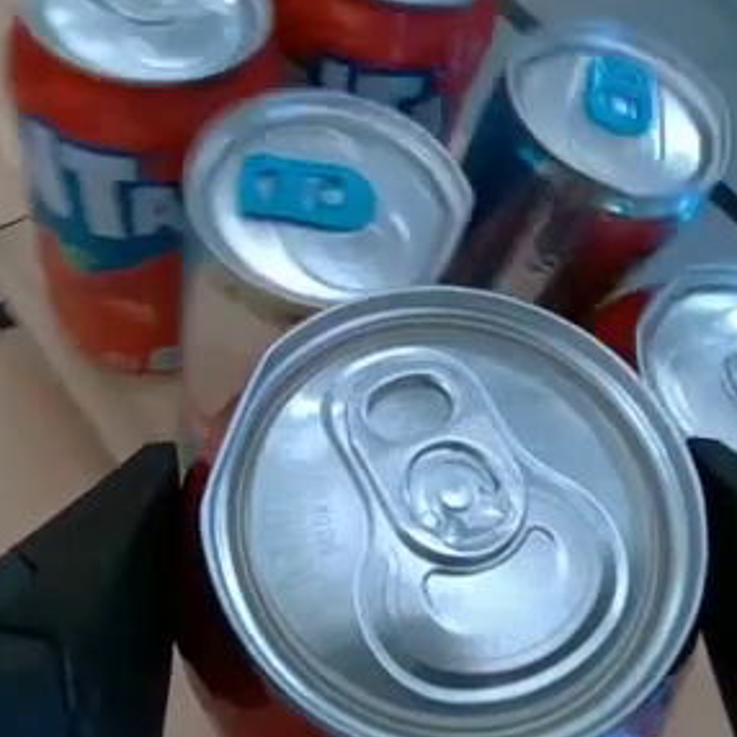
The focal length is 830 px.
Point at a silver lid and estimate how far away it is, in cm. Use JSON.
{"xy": [454, 521], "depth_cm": 8.8}
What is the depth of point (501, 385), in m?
0.10
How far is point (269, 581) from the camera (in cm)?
8.4
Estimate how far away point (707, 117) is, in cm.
18.4
